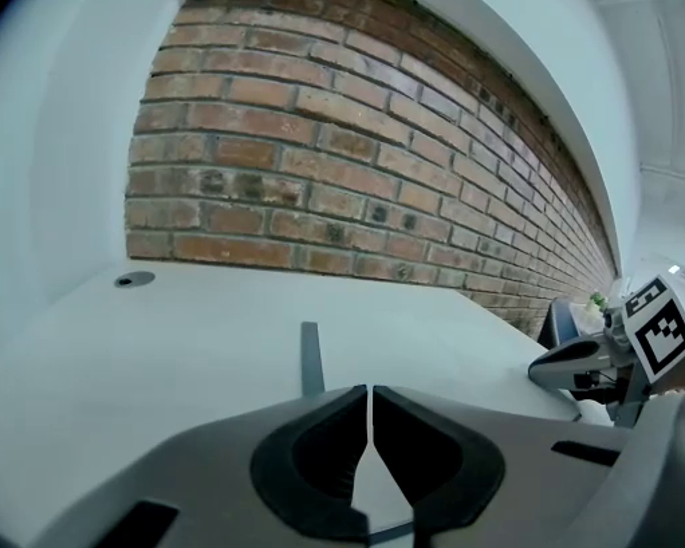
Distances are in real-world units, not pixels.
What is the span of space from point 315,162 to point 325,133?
0.059 metres

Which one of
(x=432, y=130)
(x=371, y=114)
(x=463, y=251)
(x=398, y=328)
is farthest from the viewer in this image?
(x=463, y=251)

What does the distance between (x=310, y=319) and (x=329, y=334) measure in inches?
1.44

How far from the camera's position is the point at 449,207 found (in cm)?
45.4

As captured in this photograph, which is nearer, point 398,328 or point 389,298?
point 398,328

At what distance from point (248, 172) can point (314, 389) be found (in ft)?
1.174

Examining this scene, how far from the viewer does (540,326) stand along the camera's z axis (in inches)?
34.66

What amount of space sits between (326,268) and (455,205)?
1.172 feet

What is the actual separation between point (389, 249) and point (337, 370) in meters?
0.331

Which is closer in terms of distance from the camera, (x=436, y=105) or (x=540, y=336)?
(x=436, y=105)

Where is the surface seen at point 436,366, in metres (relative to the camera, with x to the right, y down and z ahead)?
(0.103, 0.103, 0.196)

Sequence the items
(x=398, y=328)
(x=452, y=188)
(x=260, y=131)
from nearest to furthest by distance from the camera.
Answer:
(x=398, y=328), (x=260, y=131), (x=452, y=188)

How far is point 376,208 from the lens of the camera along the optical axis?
412mm

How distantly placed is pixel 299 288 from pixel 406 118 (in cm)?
40.9

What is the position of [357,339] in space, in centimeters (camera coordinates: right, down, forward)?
(1.6, 7.6, 22.8)

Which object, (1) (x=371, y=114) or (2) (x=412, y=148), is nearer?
(1) (x=371, y=114)

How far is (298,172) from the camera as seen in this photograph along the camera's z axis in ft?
1.163

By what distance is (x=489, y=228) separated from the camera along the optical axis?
0.512 meters

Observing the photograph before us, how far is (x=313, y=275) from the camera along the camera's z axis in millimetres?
424

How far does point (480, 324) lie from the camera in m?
0.325

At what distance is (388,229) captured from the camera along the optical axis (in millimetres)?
435

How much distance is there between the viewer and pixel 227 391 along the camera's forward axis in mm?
130

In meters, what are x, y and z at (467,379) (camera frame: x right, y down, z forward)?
(0.133, 0.115, 0.177)
